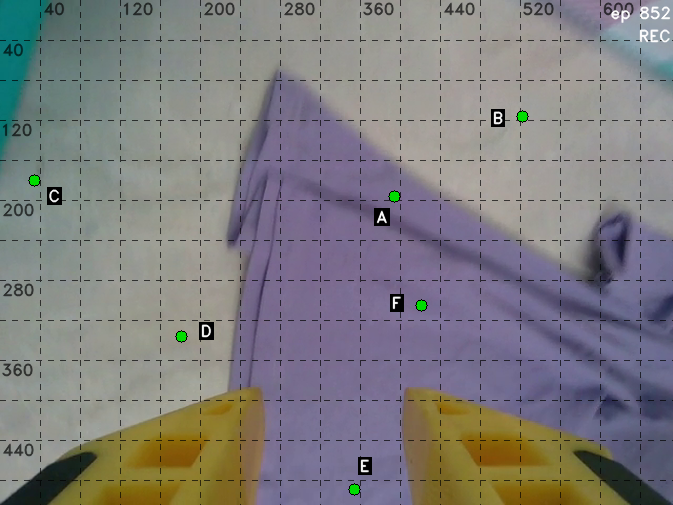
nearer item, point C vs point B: point C
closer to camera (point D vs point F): point D
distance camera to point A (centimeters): 31.2
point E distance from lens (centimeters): 29.3
